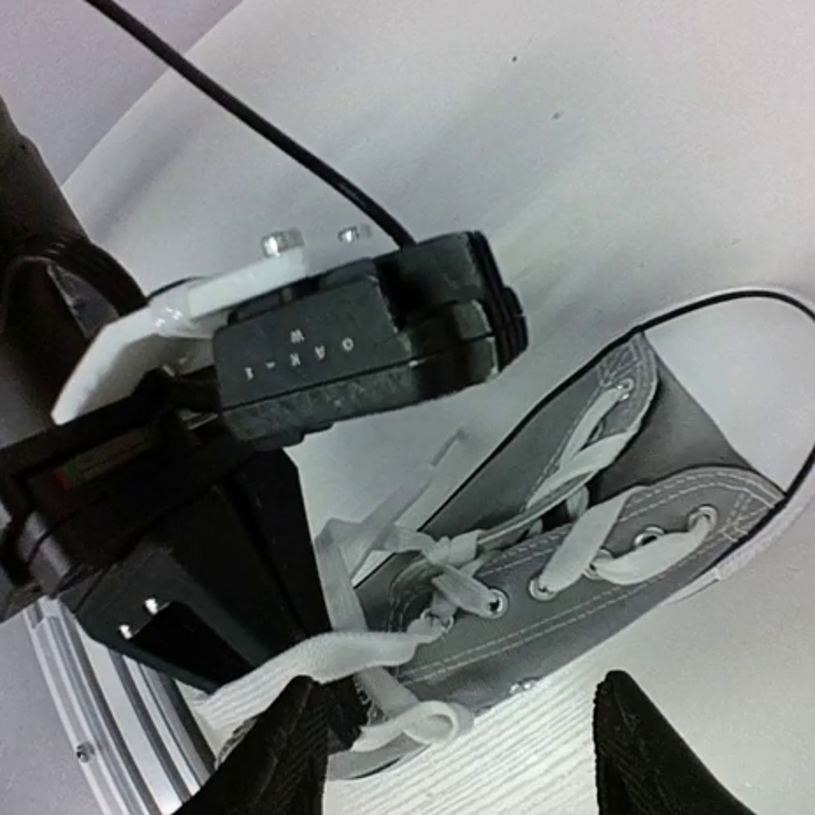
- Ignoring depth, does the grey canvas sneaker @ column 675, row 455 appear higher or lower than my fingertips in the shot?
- Higher
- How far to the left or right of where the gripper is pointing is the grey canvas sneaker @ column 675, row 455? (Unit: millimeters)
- Right: 60 mm
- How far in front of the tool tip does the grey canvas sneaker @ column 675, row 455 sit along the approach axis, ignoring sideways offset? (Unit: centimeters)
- 8.2 cm
